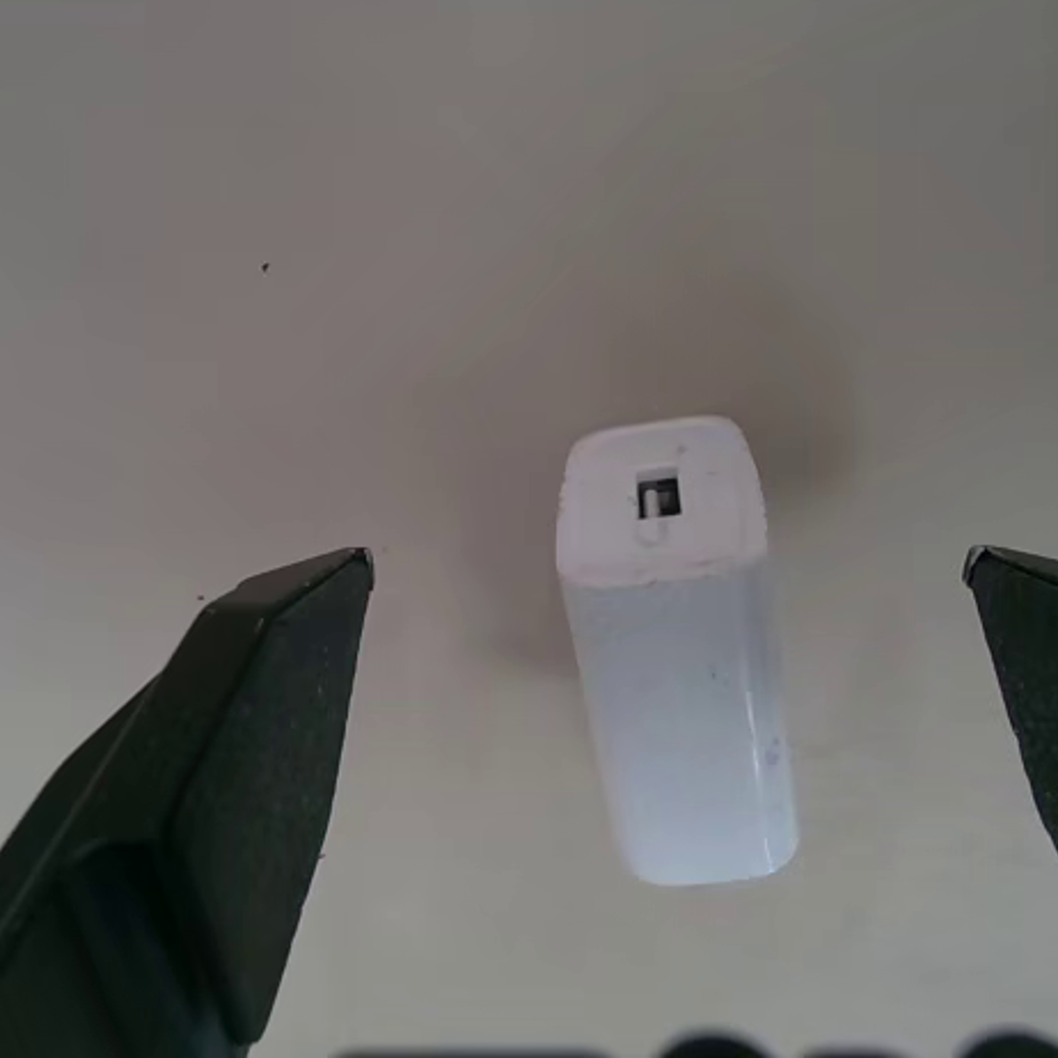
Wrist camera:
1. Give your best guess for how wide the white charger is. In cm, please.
2.1
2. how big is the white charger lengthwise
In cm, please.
5.5
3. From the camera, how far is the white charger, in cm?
9.1
